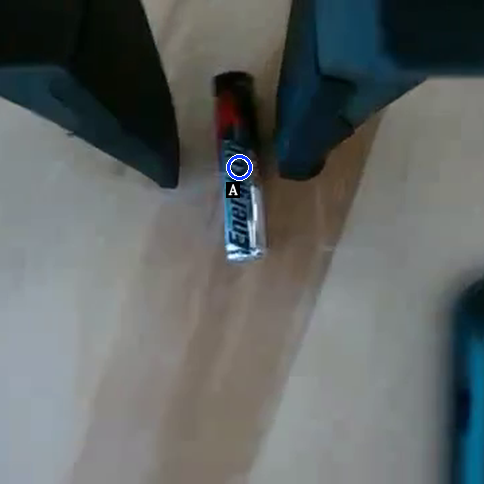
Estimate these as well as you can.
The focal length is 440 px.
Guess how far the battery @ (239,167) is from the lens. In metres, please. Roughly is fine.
Roughly 0.09 meters from the viewpoint.
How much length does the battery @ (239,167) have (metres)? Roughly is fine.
Looks like 0.04 meters.
